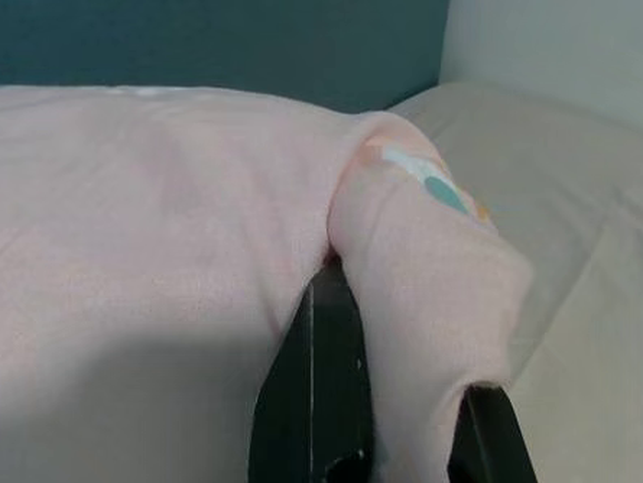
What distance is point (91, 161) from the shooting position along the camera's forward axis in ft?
0.385

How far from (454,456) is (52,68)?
503 millimetres

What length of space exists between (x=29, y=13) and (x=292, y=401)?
0.472 m

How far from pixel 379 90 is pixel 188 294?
0.832m

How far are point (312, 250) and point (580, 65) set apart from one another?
35.47 inches

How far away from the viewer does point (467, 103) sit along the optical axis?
916mm

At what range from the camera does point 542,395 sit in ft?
1.732

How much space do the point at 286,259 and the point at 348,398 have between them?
0.035 meters

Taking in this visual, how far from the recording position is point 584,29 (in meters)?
0.841

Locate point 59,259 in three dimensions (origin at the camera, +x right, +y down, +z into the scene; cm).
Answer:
(-4.4, 0.3, 9.7)

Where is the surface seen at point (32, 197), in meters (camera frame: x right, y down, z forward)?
(-0.053, -0.008, 0.105)

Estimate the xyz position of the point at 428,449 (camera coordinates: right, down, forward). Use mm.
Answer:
(12, 23, 67)

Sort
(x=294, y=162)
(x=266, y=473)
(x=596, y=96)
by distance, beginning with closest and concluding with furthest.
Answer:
1. (x=266, y=473)
2. (x=294, y=162)
3. (x=596, y=96)

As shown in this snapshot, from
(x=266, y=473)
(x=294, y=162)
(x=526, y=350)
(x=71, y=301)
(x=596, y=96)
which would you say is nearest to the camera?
(x=266, y=473)

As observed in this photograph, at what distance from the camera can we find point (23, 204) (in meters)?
0.103

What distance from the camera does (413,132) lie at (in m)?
0.131

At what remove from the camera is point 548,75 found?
0.899 meters

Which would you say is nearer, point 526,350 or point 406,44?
point 526,350

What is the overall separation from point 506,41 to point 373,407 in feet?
3.092

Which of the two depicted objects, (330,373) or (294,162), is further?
(294,162)

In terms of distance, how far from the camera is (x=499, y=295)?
0.081 metres

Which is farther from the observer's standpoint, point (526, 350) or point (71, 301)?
point (526, 350)

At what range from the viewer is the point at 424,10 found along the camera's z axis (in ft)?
2.857
